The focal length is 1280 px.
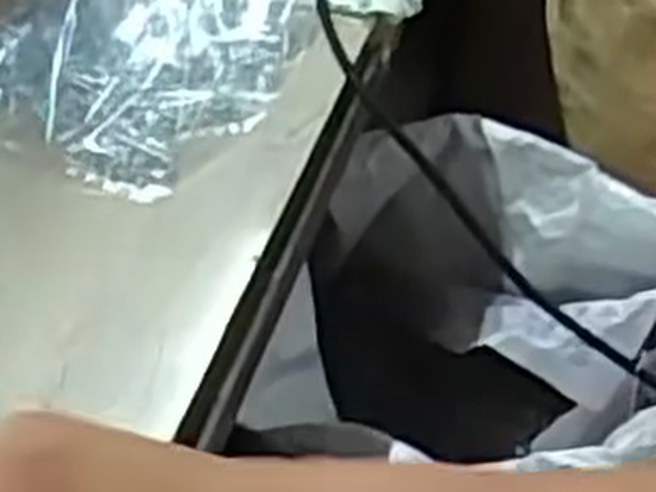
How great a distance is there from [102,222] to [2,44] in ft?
0.450

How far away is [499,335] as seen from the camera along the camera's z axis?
0.706 m

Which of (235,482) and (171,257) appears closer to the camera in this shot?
(235,482)

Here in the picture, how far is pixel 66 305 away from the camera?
51.7 cm

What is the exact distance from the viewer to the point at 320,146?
0.606m

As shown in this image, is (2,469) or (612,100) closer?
(2,469)

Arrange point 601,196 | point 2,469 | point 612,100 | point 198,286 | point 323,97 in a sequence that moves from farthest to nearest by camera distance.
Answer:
point 612,100
point 601,196
point 323,97
point 198,286
point 2,469

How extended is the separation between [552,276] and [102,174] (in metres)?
0.314

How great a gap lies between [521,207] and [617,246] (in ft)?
0.241

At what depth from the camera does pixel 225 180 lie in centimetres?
57.9

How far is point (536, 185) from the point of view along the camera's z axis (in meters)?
0.754

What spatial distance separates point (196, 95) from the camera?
24.09 inches

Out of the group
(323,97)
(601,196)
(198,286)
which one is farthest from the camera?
(601,196)

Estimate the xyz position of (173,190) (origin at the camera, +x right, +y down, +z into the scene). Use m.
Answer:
(-0.068, -0.024, 0.571)

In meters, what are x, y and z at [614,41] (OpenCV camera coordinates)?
(0.190, -0.136, 0.847)

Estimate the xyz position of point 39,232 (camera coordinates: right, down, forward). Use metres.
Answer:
(-0.123, -0.006, 0.559)

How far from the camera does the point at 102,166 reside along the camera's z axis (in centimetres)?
57.2

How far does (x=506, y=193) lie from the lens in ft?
2.548

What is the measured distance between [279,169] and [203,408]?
137 millimetres

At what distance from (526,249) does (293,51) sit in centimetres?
21.1

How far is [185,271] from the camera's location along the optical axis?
1.771ft

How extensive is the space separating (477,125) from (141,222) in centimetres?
28.9
